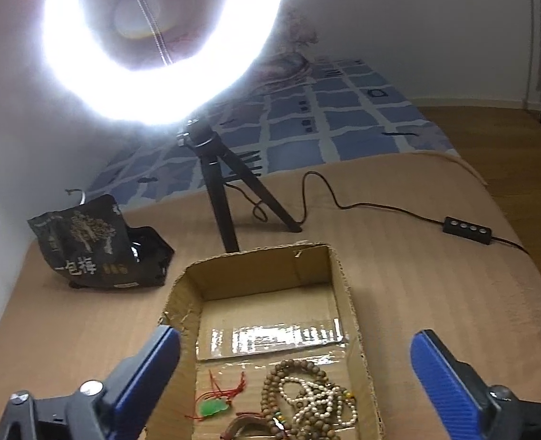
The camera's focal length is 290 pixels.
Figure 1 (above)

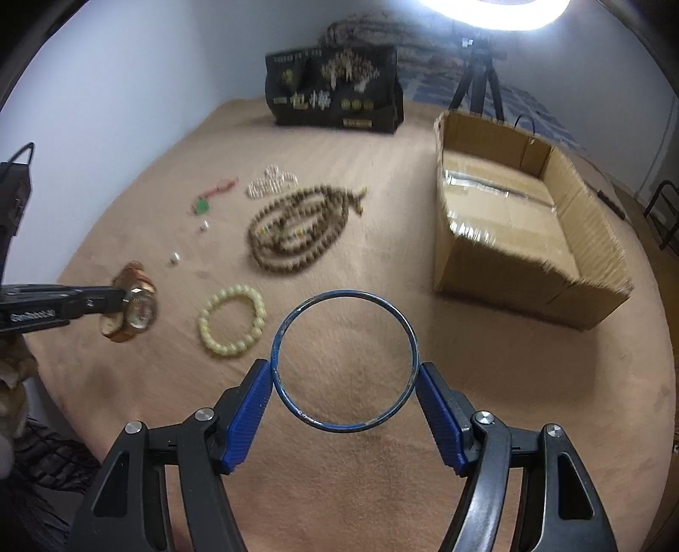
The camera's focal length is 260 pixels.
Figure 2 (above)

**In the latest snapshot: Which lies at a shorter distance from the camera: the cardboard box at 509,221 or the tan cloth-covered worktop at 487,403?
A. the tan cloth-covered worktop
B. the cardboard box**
A. the tan cloth-covered worktop

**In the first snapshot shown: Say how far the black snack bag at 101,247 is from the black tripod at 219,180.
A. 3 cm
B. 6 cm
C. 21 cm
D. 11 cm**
C. 21 cm

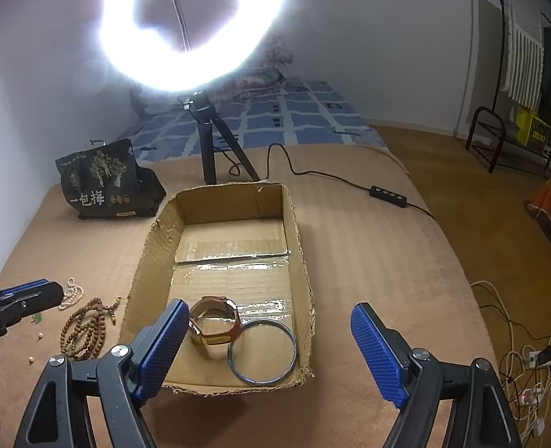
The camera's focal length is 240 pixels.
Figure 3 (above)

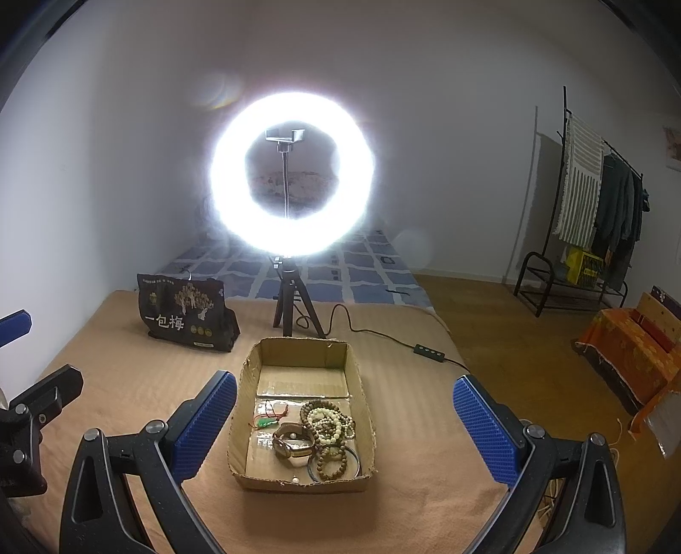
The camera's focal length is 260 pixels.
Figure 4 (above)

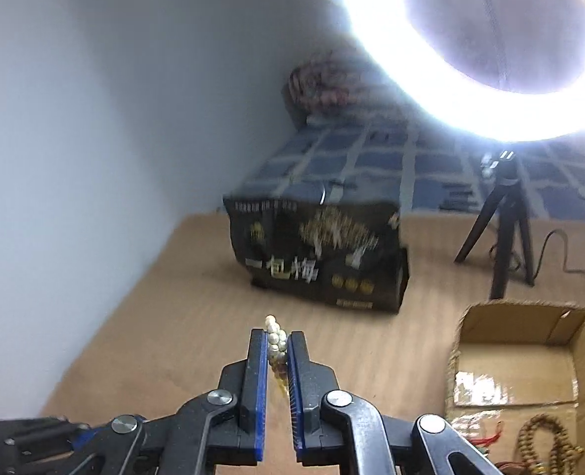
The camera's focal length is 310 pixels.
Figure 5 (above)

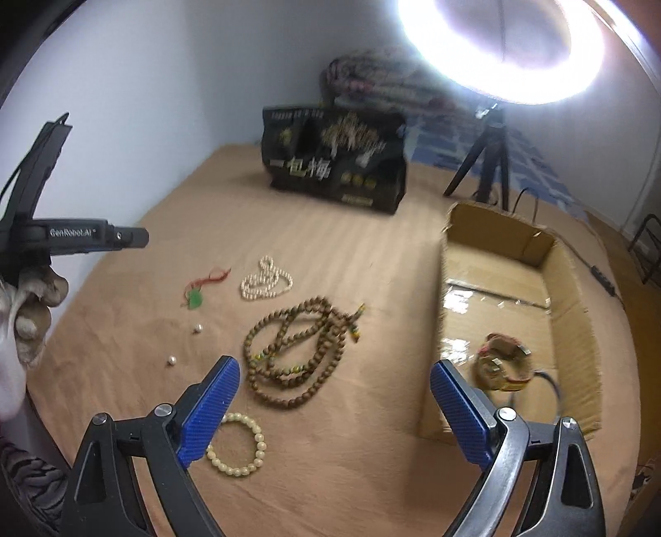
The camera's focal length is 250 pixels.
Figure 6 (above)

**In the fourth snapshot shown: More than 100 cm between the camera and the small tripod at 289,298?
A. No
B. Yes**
A. No

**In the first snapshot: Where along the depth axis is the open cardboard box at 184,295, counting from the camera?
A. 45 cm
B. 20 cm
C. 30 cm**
C. 30 cm

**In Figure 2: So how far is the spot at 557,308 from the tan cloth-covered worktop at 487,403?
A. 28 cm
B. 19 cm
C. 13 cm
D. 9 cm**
D. 9 cm

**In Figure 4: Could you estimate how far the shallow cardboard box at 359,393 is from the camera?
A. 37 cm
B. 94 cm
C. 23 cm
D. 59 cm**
A. 37 cm

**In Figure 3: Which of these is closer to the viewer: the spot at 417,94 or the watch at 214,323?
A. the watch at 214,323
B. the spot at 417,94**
A. the watch at 214,323

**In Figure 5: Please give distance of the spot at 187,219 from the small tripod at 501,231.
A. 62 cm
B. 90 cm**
A. 62 cm

